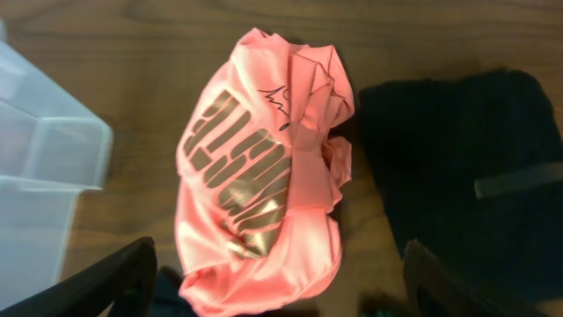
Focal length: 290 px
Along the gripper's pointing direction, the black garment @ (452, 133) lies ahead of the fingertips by 131 mm.
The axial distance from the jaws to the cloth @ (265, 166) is 118 mm.
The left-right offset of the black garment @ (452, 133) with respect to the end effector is 130 mm to the right.
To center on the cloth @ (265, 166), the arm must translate left.
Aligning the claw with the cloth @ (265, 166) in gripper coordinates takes 11 mm to the left and 23 mm down.
